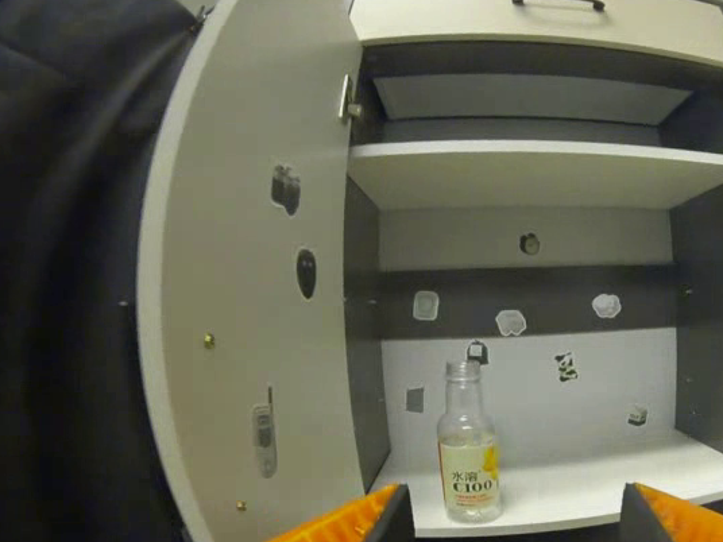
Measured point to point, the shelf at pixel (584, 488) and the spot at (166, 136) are 0.55 meters apart.
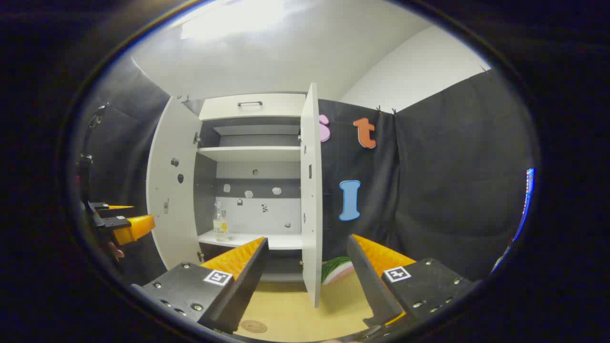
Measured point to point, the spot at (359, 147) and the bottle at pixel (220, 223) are 1.00 meters apart.
